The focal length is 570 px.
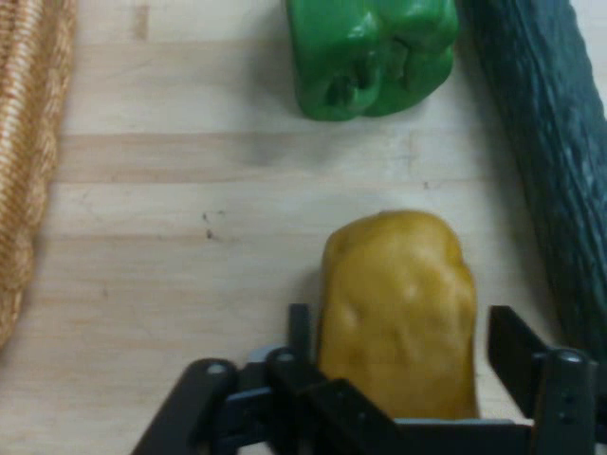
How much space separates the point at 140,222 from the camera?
0.246 m

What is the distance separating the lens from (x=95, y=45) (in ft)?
0.887

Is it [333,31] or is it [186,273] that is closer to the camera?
[333,31]

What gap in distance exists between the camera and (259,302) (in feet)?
0.767

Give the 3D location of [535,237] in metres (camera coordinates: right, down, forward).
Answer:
(0.092, 0.004, 0.229)

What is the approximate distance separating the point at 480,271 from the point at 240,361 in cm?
10.1

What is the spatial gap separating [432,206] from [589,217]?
61mm

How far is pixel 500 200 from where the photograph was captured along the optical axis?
236 mm

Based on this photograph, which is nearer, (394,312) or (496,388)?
(394,312)

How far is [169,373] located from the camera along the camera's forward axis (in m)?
0.229

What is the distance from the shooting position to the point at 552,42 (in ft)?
0.681

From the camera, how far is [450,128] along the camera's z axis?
24.7 centimetres

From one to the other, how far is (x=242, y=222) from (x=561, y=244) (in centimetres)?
12.3

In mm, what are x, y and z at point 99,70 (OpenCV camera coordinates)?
(-94, -72, 267)

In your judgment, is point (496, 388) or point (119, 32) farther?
point (119, 32)

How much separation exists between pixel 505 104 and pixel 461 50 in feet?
0.142

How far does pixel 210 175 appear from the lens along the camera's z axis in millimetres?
250
